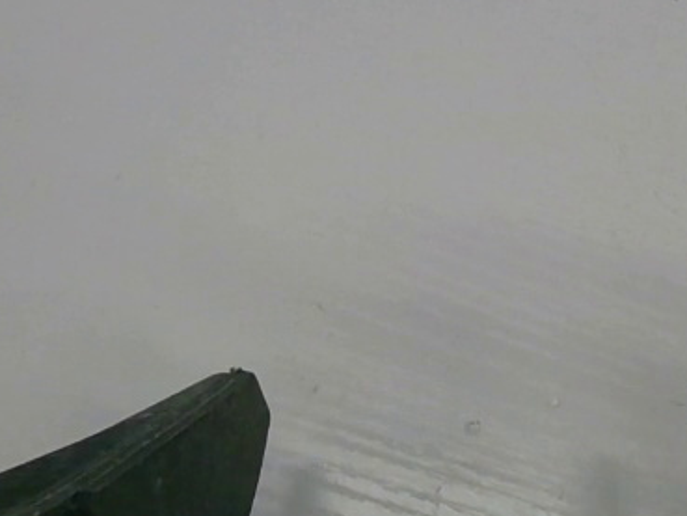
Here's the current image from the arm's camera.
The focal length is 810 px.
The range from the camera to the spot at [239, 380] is 14.2 cm.
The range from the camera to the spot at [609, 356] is 19.8 cm.
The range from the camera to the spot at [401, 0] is 25.3 cm.
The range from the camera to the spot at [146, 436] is 11.2 cm.
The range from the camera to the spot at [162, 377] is 20.9 cm.
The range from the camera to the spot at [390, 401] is 20.0 cm.
